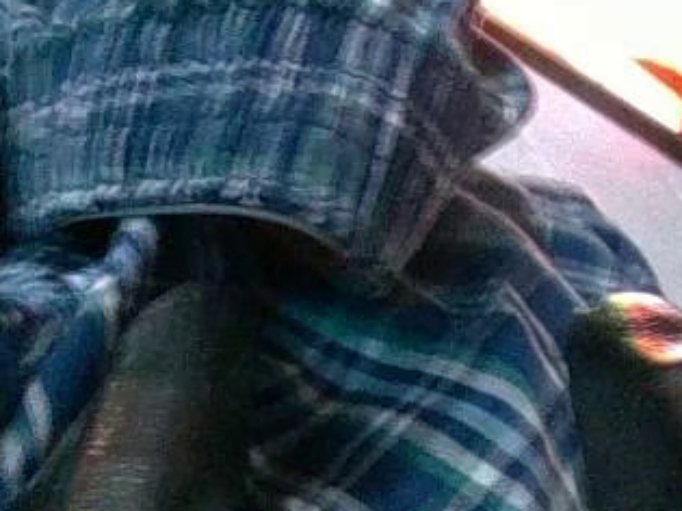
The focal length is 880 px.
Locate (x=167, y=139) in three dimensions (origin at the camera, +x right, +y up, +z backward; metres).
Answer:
(-0.021, 0.014, -0.105)

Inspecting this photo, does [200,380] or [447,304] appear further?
[447,304]

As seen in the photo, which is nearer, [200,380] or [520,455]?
[200,380]

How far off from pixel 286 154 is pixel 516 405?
41mm

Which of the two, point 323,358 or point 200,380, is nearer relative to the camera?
point 200,380

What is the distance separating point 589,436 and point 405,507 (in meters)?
0.022

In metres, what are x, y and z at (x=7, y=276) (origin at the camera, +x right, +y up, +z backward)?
(-0.038, -0.002, -0.101)

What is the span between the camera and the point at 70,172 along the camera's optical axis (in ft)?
0.357

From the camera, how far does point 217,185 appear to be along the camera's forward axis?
0.104 m

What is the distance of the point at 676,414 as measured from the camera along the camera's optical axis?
7.3cm

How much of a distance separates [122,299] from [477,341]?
0.044 metres

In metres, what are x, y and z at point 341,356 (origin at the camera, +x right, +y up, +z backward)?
(0.000, -0.013, -0.109)

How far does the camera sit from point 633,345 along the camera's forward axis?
0.273 ft

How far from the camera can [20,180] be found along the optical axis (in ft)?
0.371

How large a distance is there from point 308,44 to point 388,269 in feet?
0.095

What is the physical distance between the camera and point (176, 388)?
0.072m

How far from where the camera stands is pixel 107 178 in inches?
4.19

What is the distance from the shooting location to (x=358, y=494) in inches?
3.87

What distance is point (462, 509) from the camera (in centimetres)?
9.7
